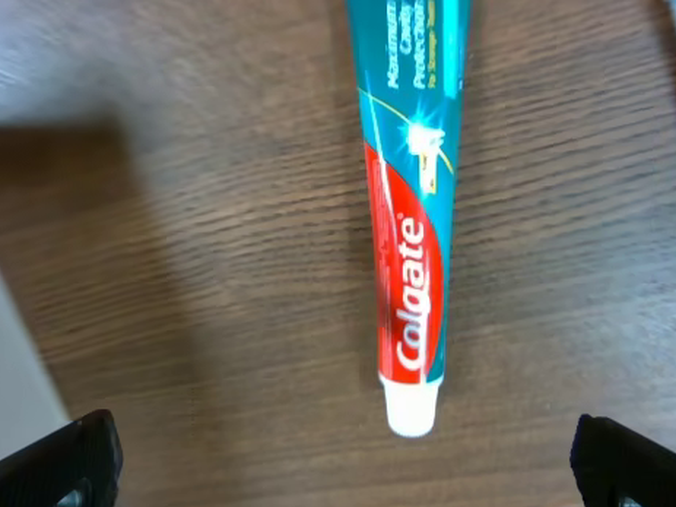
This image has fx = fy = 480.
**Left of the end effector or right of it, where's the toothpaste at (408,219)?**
right

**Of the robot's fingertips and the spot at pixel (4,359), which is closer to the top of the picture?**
the spot at pixel (4,359)

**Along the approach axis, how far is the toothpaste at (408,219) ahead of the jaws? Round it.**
5 centimeters

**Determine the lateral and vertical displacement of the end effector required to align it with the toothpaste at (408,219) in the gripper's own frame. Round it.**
right 1 centimeter, up 3 centimeters

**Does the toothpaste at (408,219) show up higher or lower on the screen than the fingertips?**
higher

